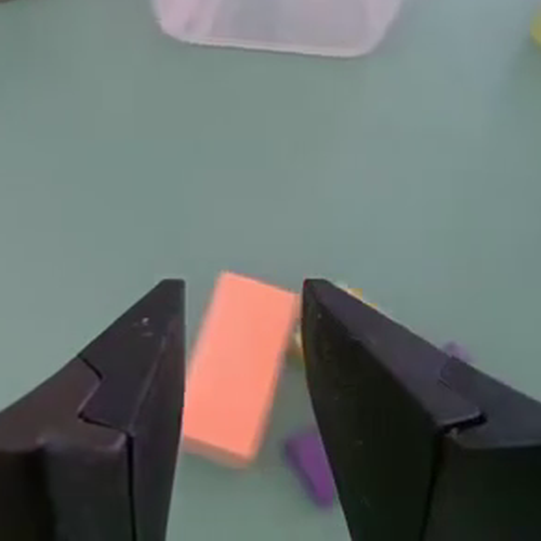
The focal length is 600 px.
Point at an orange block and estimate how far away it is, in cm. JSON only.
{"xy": [237, 359], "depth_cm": 20.1}
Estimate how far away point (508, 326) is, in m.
0.242
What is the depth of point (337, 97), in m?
0.297
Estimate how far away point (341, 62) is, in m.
0.309
